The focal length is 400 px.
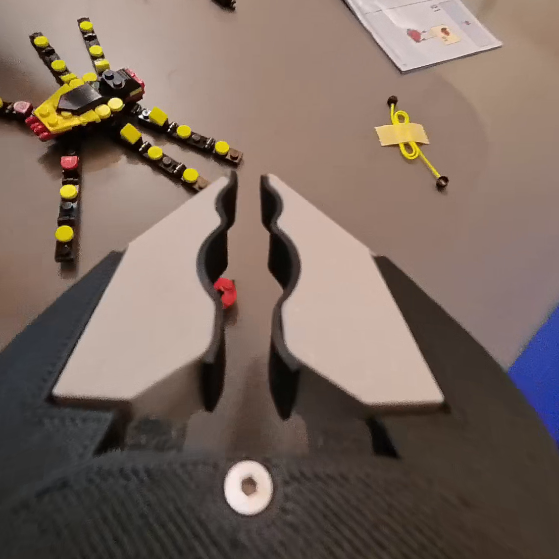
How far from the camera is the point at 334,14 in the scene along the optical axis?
0.930 ft

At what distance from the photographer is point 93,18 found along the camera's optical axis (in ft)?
0.779

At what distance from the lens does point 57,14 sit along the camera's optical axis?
0.232 metres

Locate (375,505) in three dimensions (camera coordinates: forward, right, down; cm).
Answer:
(5.5, 1.1, 2.6)

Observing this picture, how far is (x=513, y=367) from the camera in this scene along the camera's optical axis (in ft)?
0.699

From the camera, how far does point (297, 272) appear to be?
0.092 m

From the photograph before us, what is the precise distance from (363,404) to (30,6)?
1.045 feet

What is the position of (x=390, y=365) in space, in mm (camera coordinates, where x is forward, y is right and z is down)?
(74, 19, 13)

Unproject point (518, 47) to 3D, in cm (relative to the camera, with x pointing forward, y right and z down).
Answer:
(30.9, 19.2, -19.1)

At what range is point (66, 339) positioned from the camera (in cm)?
7.3

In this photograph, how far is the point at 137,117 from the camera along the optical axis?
0.215 meters

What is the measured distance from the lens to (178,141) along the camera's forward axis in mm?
220

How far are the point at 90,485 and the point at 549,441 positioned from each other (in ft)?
0.212

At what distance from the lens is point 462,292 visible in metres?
0.225
